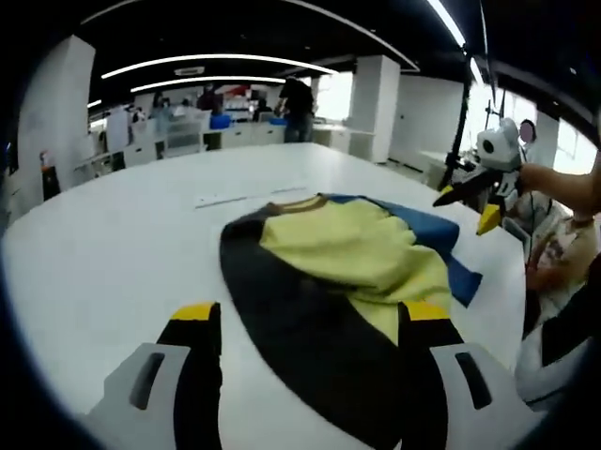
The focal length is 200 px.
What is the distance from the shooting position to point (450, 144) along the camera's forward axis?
3.456 metres

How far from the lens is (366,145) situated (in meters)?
3.909

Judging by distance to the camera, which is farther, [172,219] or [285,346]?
[172,219]

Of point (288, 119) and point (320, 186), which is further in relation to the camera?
point (288, 119)

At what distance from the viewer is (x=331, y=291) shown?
21.1 centimetres

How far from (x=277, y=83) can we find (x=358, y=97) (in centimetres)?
293.4

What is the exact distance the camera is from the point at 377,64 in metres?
3.225

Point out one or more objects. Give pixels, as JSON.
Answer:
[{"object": "round white tabletop", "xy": [113, 234]}]

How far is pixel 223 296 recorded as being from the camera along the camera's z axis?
199mm

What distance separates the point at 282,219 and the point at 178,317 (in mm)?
242

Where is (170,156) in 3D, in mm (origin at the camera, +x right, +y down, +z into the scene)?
(-1466, -684, 1656)

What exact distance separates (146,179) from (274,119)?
2516 mm

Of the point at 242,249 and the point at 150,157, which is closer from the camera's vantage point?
the point at 242,249

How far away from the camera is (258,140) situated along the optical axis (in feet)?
7.205

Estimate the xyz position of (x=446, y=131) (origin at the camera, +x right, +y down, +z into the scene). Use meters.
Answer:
(3.142, -2.039, 3.429)

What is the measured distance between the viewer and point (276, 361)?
0.143 meters

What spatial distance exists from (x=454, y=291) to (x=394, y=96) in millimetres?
4964

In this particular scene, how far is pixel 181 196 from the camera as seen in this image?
400 millimetres
